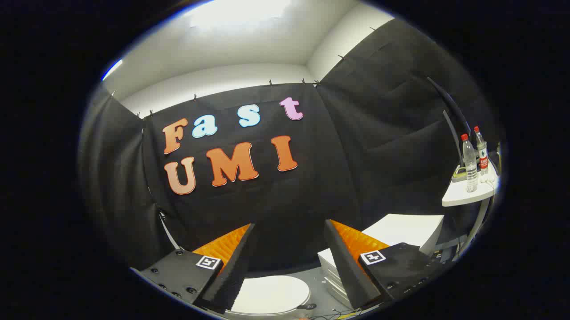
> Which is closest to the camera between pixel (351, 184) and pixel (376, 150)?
Pixel (376, 150)
